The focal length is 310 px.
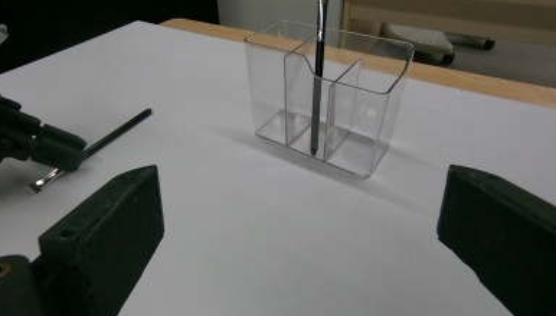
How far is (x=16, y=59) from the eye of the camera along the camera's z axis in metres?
1.028

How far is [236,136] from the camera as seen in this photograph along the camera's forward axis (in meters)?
0.330

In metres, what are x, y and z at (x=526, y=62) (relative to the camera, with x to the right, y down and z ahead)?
(1.321, -0.506, 1.680)

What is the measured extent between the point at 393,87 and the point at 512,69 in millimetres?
1849

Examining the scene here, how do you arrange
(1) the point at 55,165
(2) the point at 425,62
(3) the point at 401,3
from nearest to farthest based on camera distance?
(1) the point at 55,165 < (3) the point at 401,3 < (2) the point at 425,62

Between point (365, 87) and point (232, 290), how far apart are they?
0.667ft

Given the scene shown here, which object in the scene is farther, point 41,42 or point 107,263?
point 41,42

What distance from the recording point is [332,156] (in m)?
0.284

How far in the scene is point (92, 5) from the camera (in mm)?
1201

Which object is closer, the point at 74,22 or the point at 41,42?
the point at 41,42

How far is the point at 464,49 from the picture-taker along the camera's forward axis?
1.825m

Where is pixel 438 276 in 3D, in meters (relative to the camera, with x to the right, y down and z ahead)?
(0.106, 0.078, 0.208)

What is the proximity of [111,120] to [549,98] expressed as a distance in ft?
1.755

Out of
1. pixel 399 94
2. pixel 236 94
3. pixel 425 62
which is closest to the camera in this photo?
pixel 399 94

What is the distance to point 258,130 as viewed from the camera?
1.062 ft

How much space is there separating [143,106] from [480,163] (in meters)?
0.371

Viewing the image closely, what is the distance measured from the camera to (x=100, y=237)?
0.062m

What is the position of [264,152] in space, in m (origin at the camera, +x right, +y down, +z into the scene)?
(-0.014, -0.006, 0.310)

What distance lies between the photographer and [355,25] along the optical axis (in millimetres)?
1536

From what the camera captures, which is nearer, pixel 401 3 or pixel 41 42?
pixel 41 42

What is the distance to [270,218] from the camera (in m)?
0.249

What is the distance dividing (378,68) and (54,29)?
4.197 ft

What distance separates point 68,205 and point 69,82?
25.7cm
